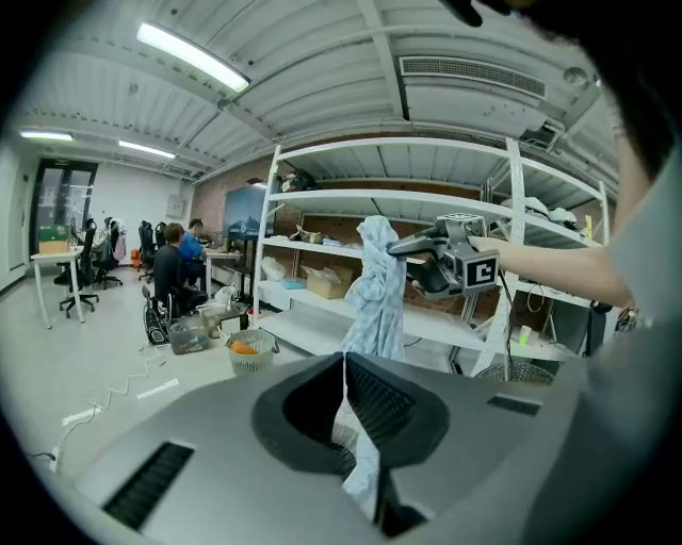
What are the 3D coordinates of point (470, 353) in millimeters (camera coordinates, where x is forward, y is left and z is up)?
(1290, -1256, -778)

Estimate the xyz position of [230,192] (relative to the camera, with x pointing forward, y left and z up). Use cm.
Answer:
(190.2, 165.1, 122.5)

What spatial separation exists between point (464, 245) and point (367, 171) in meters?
1.614

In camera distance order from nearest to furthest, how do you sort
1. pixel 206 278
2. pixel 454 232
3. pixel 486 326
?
pixel 454 232, pixel 486 326, pixel 206 278

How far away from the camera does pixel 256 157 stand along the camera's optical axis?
7.518 ft

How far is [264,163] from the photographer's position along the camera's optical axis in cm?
227.2

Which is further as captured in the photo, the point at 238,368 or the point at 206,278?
the point at 206,278

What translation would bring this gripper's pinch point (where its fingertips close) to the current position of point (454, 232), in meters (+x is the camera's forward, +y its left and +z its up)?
(0.110, -0.163, 0.122)

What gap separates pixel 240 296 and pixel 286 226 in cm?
123.1

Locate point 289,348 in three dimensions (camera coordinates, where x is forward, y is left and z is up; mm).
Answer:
(1464, 544, -709)

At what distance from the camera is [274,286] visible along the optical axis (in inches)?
54.93

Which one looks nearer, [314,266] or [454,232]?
[454,232]

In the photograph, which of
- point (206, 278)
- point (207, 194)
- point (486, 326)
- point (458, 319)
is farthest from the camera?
point (207, 194)

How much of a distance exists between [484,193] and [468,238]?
5.374 feet

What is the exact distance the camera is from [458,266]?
20.1 centimetres

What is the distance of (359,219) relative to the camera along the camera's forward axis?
1.708 metres

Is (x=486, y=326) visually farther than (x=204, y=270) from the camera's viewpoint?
No

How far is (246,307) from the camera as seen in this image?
2.020 metres

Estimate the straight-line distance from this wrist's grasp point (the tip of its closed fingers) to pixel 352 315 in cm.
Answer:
101.8

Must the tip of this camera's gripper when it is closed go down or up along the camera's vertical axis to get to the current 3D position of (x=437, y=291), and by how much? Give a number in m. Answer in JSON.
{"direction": "up", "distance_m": 0.030}

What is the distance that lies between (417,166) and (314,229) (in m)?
1.298

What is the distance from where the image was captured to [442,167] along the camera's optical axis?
1083mm

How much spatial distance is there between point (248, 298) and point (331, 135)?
8.323 ft

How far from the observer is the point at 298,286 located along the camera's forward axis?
1446mm

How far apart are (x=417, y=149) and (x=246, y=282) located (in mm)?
2738

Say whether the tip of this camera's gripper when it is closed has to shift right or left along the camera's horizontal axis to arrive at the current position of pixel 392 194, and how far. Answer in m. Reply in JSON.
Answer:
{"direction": "right", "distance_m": 0.293}

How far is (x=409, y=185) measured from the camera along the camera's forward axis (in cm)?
145.9
